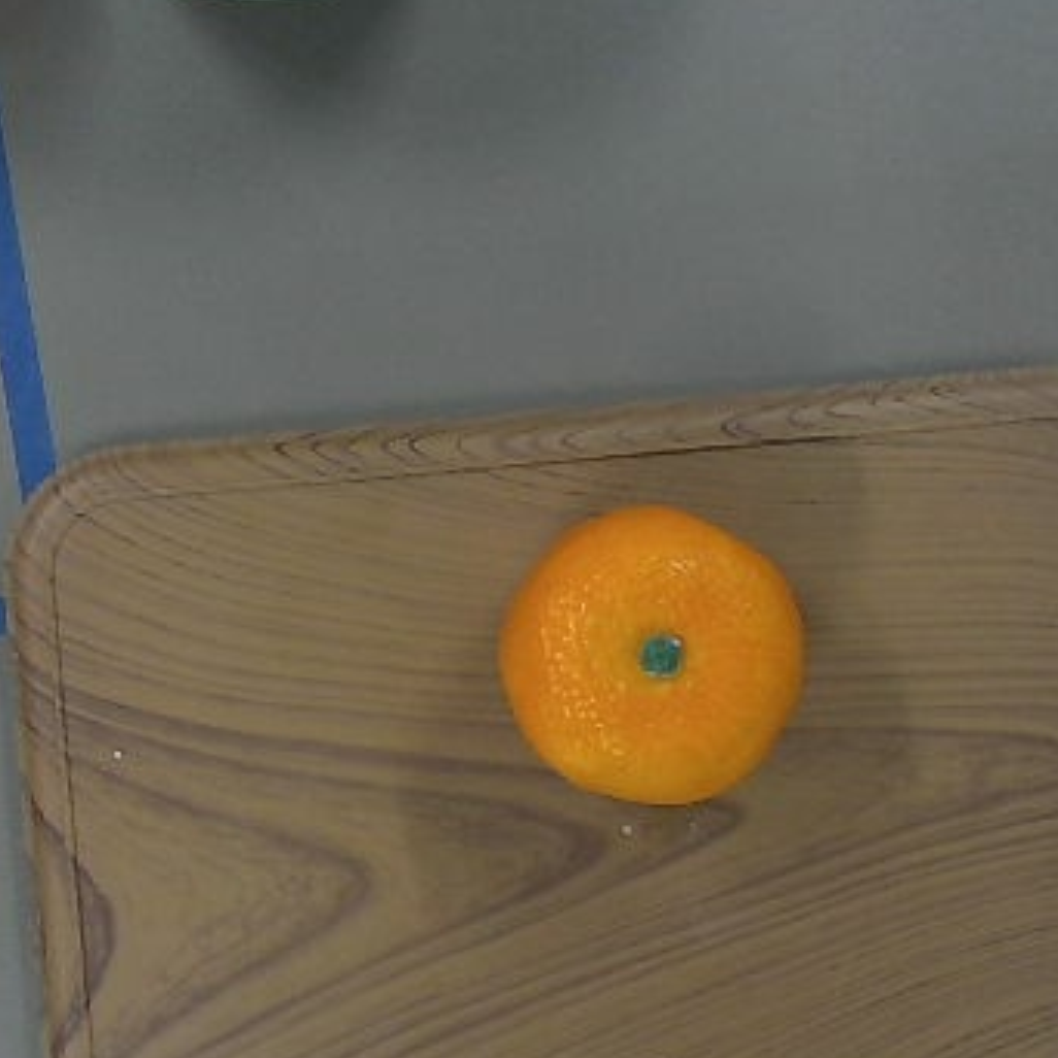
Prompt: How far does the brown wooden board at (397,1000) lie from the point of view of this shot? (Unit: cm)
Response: 36.2

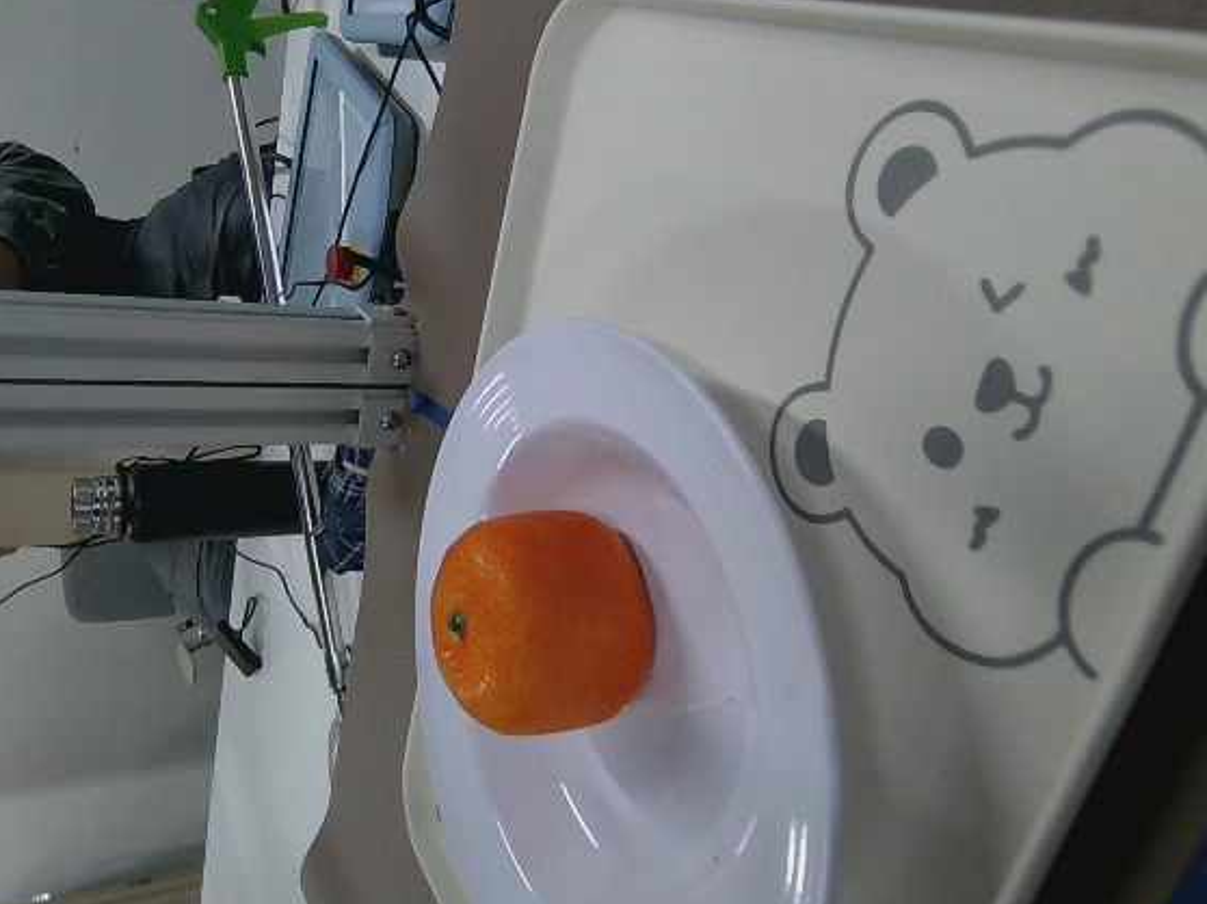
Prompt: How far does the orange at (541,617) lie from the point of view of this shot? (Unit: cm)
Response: 28.9

